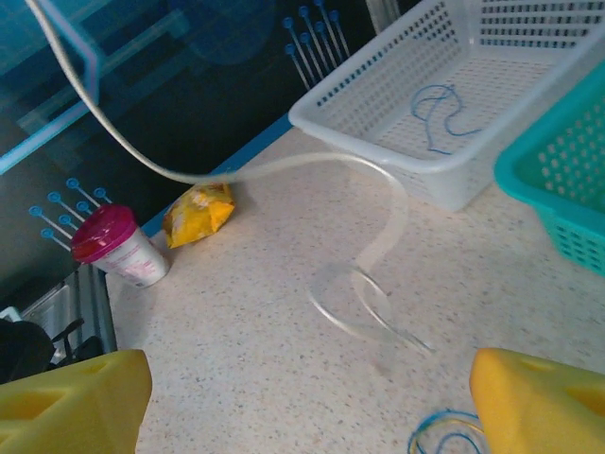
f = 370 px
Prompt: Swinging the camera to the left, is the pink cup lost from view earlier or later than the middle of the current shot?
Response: later

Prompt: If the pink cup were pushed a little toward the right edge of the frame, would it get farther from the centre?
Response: no

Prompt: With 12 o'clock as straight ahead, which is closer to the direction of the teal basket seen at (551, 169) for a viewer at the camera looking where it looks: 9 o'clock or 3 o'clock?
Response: 3 o'clock

